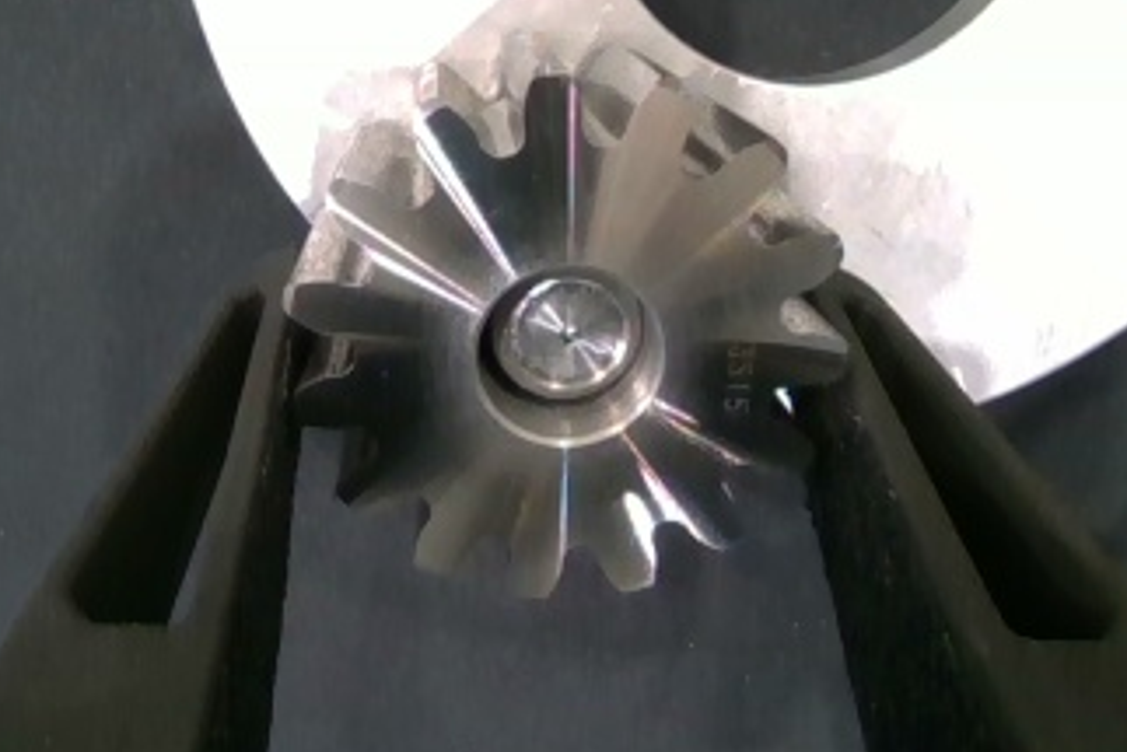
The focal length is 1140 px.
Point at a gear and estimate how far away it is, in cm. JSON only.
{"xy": [561, 257], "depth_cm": 10.1}
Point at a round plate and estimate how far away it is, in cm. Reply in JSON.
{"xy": [1044, 169], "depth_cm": 13.4}
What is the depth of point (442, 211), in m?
0.10
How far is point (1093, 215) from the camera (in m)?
0.14
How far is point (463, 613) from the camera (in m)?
0.16
